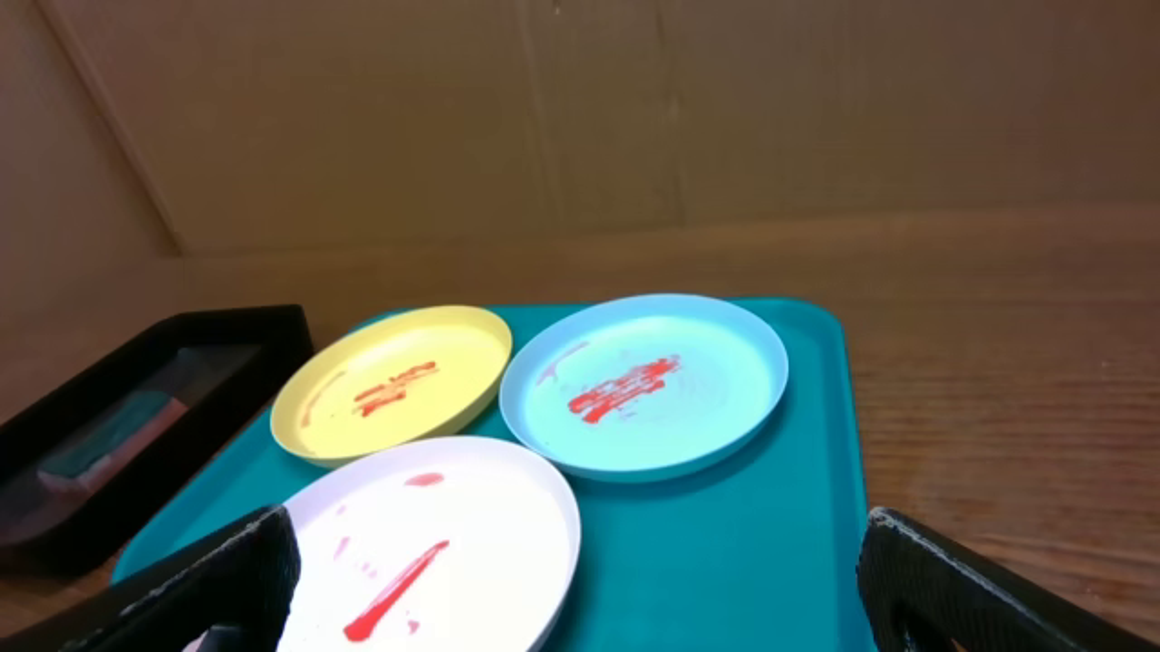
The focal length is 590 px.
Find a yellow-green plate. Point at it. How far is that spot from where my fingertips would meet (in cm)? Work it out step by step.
Where the fingertips would meet: at (573, 539), depth ≈ 9.5 cm
Yellow-green plate: at (396, 386), depth ≈ 46.6 cm
Ahead = object depth − fingertip depth = 46.6 − 9.5 = 37.1 cm
Right of the fingertips ≈ -14.1 cm
Down from the fingertips ≈ 1.5 cm
Total distance = √(ahead² + right² + down²) = √(37.1² + (-14.1)² + 1.5²) = 39.7 cm
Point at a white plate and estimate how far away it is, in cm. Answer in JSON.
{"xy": [437, 527], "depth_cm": 32.2}
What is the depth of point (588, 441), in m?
0.362
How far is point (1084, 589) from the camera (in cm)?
23.4
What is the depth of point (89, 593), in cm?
34.9
